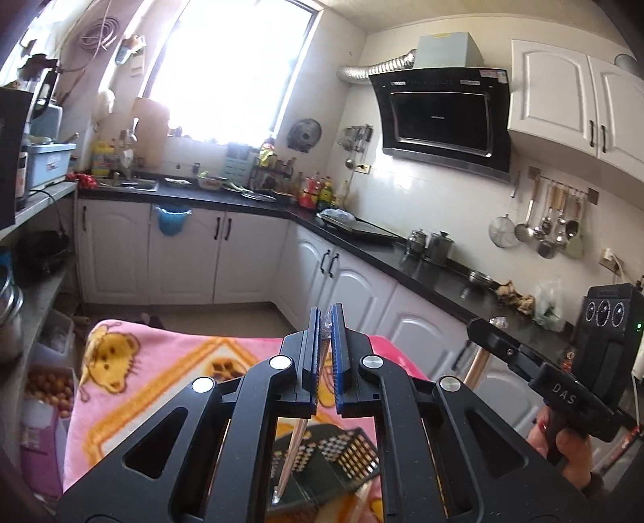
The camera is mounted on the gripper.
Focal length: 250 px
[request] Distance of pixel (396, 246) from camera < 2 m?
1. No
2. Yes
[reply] 2
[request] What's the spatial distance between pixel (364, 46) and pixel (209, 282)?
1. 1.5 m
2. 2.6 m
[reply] 2
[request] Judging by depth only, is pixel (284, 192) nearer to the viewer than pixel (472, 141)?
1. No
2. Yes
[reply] 1
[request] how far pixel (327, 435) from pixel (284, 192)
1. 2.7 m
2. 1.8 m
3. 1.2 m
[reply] 2
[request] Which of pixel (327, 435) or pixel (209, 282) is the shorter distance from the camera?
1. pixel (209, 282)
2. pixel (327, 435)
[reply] 2
